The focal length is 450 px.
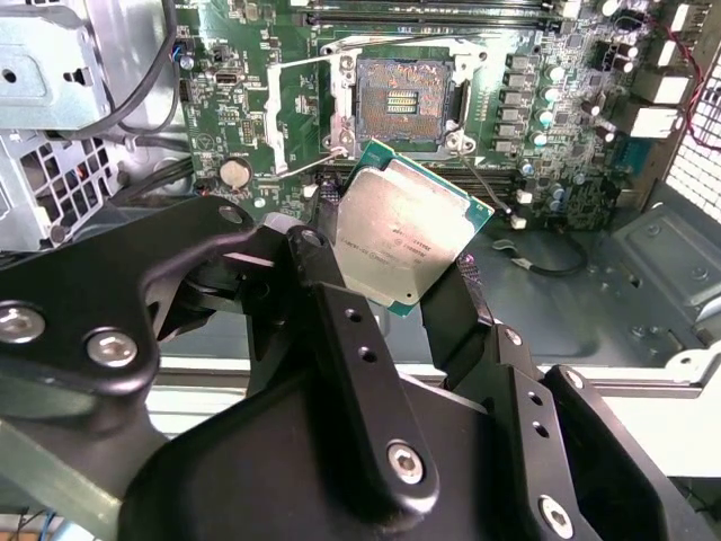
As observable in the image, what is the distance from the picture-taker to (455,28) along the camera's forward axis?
0.854ft

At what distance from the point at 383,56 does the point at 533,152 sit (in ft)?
0.394

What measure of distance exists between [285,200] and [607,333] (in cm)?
22.5

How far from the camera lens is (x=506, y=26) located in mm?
259

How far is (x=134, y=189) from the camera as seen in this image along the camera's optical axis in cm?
32.6

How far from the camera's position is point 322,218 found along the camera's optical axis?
138 mm

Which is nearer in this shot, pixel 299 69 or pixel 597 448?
pixel 597 448

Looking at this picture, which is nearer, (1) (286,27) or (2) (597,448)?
(2) (597,448)

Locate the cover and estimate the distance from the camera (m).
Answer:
[273, 103], 0.236 m

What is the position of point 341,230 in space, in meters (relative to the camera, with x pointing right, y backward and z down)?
(-0.006, -0.144, -0.012)

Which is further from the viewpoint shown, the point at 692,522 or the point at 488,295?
the point at 488,295

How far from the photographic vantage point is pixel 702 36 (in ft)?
0.797

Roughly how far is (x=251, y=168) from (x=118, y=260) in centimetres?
24.7

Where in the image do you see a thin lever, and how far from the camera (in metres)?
[305, 163], 0.310 metres

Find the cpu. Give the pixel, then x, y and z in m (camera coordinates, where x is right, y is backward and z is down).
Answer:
[406,231], at (0.015, -0.143, -0.012)

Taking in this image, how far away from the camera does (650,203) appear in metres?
0.284

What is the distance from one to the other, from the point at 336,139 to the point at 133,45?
142mm

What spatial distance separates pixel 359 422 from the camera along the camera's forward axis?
0.213 feet

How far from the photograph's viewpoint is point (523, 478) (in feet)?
0.235

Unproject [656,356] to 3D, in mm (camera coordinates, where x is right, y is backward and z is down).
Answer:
(148, -220, 44)
